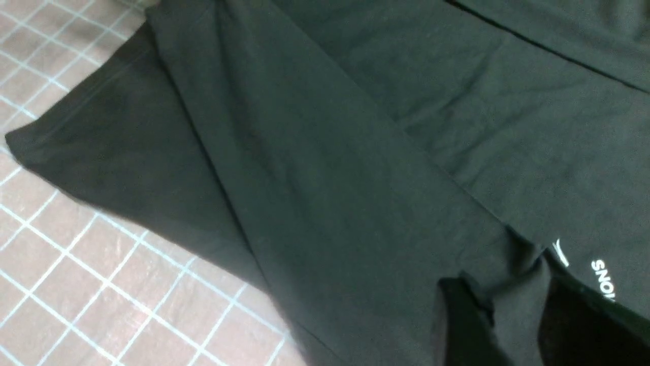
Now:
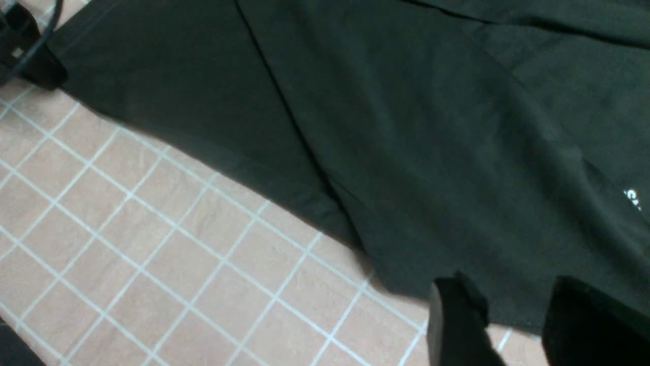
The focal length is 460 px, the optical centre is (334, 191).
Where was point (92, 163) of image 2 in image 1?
[69, 252]
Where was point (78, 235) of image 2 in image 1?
[52, 327]
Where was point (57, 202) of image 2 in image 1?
[31, 293]
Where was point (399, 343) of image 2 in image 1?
out of view
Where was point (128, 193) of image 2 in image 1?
[104, 281]
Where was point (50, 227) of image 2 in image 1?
[24, 320]
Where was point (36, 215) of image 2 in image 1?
[11, 308]
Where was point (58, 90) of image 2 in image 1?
[37, 178]
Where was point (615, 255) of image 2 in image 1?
hidden
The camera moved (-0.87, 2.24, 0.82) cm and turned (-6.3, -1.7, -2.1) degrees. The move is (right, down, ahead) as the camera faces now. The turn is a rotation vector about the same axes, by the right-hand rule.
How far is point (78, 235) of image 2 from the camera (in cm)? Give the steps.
In image 1: (52, 327)
Lens distortion: small
Without the rotation = (52, 327) rotated by (6.3, 1.7, 2.1) degrees = (73, 262)
Parallax in y = 262 - 235 = 27 px
Pixels from centre = 262 - 191 = 71 px
Depth = (focal length * move down - pixels from centre * move ahead) / parallax = (460 * 2.24 - 71 * 0.82) / 27 = (1030.4 - 58.22) / 27 = 972.18 / 27 = 36.0 cm
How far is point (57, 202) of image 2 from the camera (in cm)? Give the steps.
In image 1: (31, 293)
Lens distortion: small
Without the rotation = (31, 293) rotated by (6.3, 1.7, 2.1) degrees = (52, 229)
Parallax in y = 229 - 202 = 27 px
Pixels from centre = 229 - 191 = 38 px
Depth = (focal length * move down - pixels from centre * move ahead) / parallax = (460 * 2.24 - 38 * 0.82) / 27 = (1030.4 - 31.16) / 27 = 999.24 / 27 = 37.0 cm
